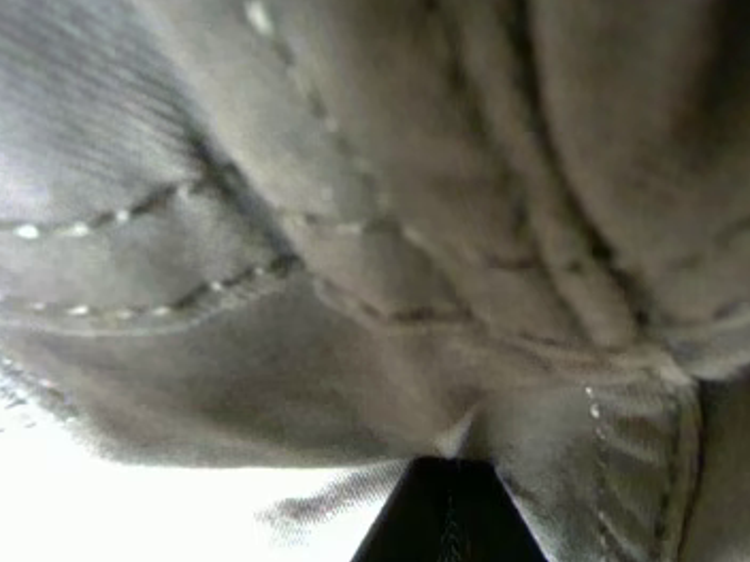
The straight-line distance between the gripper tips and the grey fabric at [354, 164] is 5cm.
